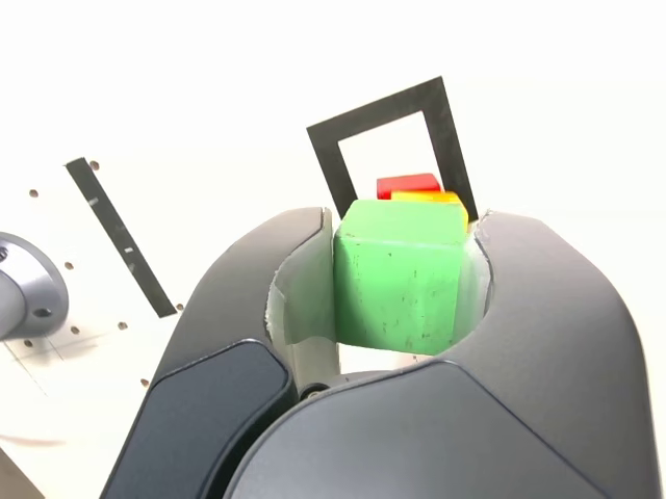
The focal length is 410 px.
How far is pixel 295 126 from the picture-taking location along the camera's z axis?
0.286m

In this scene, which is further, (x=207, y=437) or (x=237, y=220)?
(x=237, y=220)

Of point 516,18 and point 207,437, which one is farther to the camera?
point 516,18

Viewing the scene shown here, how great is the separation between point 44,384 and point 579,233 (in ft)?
1.692

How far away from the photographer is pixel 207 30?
0.268 m

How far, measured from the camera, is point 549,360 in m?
0.060

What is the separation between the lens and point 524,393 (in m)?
0.056

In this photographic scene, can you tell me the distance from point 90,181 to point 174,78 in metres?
0.112

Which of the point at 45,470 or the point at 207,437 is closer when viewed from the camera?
the point at 207,437

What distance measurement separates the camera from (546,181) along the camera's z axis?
0.283 metres

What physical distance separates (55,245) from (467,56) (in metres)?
0.358

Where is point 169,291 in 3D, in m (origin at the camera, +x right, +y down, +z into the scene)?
(-0.141, 0.036, 0.354)

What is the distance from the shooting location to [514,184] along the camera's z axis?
0.286 metres

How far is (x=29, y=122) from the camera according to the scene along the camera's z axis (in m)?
0.307

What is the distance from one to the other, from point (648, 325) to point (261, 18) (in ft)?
1.207

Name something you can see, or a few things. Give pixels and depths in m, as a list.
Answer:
- green cube [401,274]: 0.109 m

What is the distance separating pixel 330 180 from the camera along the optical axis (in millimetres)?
299

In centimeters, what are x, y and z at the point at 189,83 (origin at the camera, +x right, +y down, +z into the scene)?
(-9.8, -11.7, 28.3)
